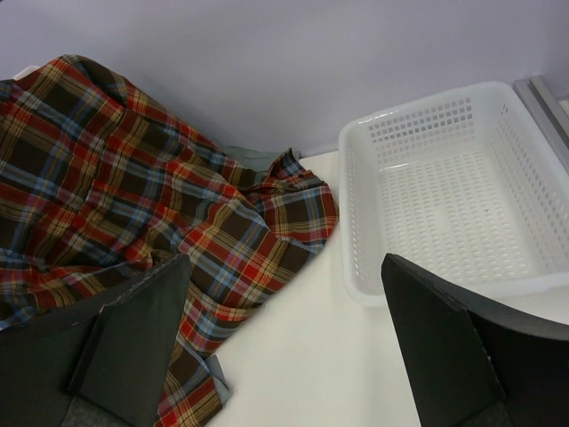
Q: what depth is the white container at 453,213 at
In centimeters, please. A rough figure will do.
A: approx. 53 centimeters
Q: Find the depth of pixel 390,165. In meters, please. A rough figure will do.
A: approx. 0.63 meters
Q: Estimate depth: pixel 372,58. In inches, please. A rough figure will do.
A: approx. 23 inches
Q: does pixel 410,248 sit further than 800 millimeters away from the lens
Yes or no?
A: no
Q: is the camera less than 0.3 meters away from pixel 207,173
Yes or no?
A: no
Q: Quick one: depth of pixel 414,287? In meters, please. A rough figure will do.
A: approx. 0.11 meters
